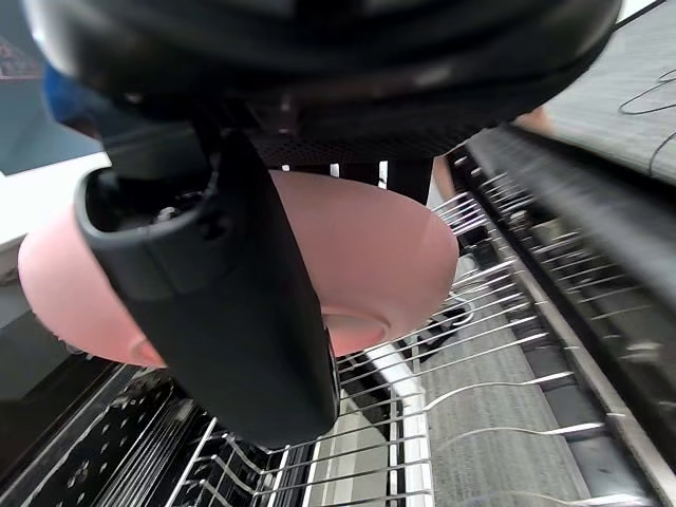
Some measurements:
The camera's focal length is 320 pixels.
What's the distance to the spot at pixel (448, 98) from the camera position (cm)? 4.9 centimeters.
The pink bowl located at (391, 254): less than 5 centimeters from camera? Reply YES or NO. NO.
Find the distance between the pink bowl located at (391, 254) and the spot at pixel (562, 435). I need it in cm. 23.0 centimeters.
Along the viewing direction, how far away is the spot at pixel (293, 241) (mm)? 63 millimeters.
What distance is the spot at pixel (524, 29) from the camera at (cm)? 4.0 centimeters.
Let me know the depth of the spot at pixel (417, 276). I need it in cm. 9.3 centimeters.
